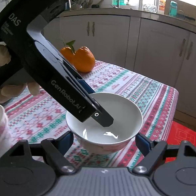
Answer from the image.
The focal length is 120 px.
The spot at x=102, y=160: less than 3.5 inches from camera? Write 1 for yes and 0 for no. 0
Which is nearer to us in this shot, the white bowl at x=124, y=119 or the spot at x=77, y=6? The white bowl at x=124, y=119.
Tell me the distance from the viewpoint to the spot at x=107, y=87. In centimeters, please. ~37.1 centimeters.
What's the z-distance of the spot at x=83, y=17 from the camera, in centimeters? ~100.3 centimeters.
